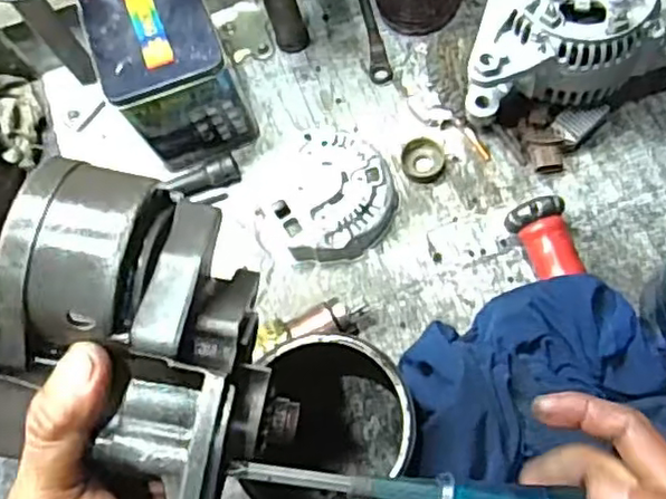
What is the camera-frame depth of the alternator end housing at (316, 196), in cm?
59.8
